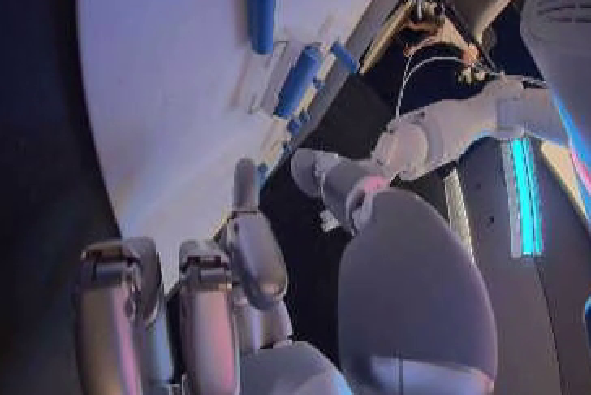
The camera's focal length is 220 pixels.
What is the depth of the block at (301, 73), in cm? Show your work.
Physical size: about 6.0 cm
Edges: (281, 115), (315, 47)
Size in pixels = sqrt((315 - 281)^2 + (115 - 47)^2) = 76 px
Distance from the camera = focal length * physical size / size in pixels = 220 * 6.0 / 76 = 17.4 cm
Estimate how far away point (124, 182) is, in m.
0.098
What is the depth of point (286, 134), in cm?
38.9
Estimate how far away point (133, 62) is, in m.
0.063
